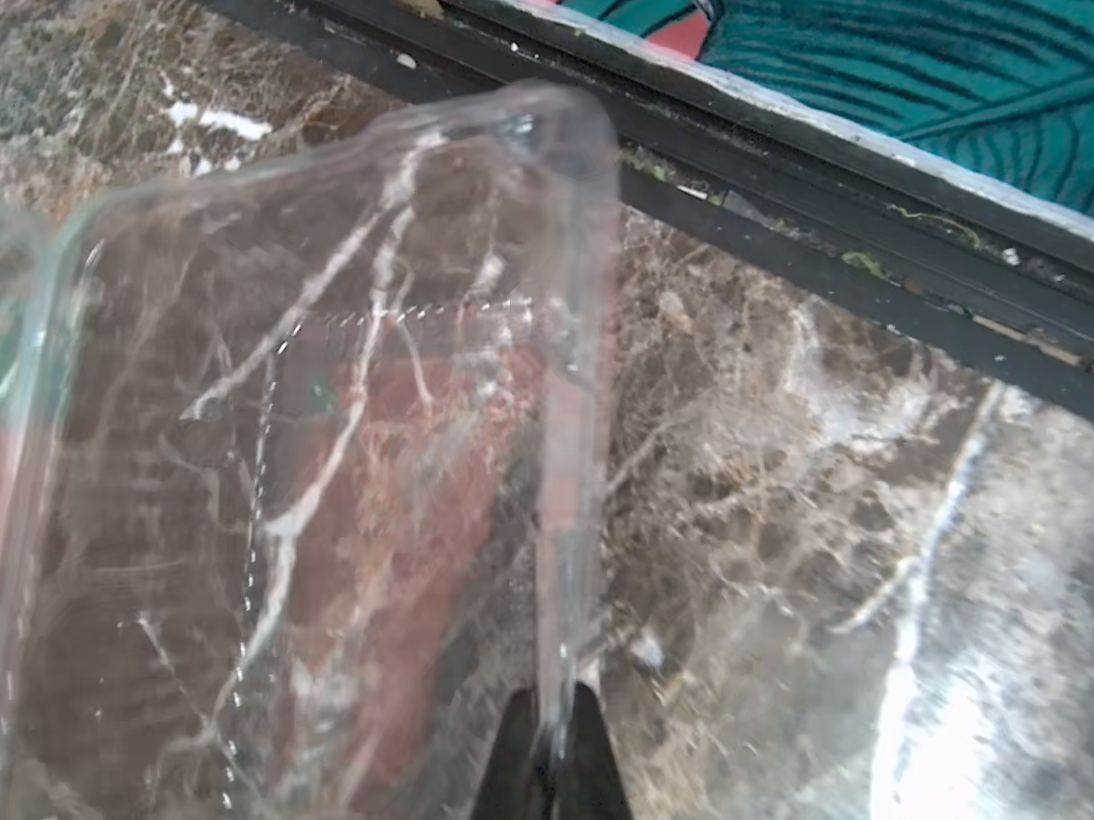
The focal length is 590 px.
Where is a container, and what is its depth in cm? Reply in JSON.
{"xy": [325, 329], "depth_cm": 18.4}
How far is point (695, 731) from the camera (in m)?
0.15
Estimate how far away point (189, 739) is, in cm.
16.4
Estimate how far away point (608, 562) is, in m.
0.16
